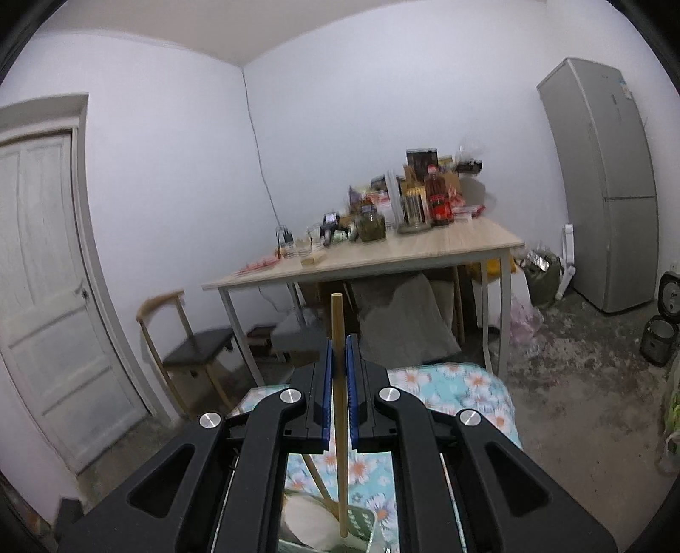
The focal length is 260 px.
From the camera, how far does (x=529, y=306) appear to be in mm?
1158

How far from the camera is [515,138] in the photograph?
1.415m

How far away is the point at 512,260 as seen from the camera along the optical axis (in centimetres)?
145.4

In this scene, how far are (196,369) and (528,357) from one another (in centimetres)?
166.4

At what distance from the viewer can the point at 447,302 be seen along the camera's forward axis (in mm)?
1294

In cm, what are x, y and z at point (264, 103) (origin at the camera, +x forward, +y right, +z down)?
(203.6, -69.7, -171.9)

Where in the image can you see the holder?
[361,523]

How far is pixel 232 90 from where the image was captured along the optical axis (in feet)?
6.185

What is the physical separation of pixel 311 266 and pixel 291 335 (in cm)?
45.3

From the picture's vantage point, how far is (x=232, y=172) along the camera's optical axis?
1919 millimetres

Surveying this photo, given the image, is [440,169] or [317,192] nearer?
[440,169]

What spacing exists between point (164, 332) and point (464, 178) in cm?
226.9

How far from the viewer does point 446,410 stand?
41.0 centimetres

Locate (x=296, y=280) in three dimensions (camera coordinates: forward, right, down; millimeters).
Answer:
(899, -141, -4)

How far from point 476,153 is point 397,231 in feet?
2.990

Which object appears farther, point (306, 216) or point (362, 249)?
point (306, 216)

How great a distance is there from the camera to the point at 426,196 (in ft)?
3.670

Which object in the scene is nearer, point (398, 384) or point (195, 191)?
point (398, 384)

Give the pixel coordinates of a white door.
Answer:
(43, 277)
